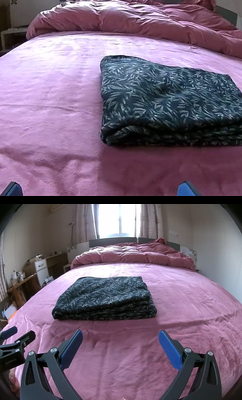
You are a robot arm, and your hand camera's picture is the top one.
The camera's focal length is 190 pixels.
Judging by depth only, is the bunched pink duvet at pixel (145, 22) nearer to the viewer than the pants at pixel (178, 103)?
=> nope
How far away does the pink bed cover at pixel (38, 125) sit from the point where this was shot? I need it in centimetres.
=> It's 24.2 centimetres away.
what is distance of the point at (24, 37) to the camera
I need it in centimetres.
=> Somewhere near 153.9 centimetres.
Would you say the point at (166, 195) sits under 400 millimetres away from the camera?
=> yep
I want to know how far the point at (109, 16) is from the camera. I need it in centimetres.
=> About 101.0 centimetres from the camera.
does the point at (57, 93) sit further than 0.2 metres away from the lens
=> yep
